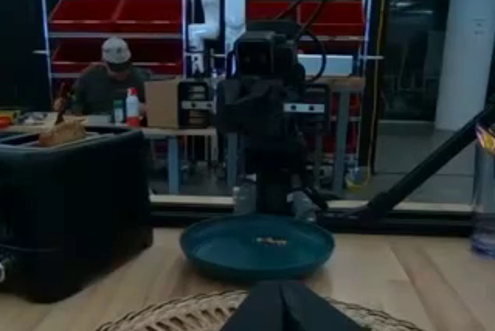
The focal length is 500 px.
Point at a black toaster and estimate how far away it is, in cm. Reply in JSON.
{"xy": [59, 195], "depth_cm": 53.2}
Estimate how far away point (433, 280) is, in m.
0.61
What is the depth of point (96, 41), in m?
4.50
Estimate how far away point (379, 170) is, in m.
4.29
